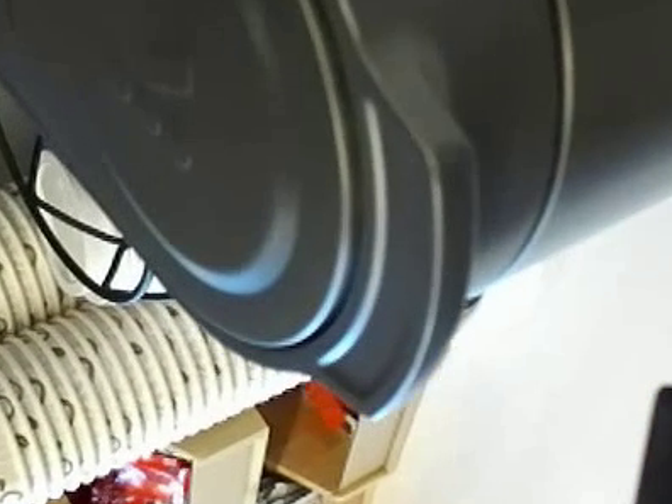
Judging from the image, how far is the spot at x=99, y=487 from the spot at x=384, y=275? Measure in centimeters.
About 67.0 cm

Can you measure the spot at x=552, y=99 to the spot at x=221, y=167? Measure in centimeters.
About 5.3 cm

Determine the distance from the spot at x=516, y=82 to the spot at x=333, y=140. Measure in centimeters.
About 2.8 cm

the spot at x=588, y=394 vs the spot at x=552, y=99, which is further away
The spot at x=588, y=394

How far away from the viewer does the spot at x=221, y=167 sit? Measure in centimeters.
About 21.2 cm

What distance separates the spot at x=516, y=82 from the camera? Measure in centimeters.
About 19.1 cm

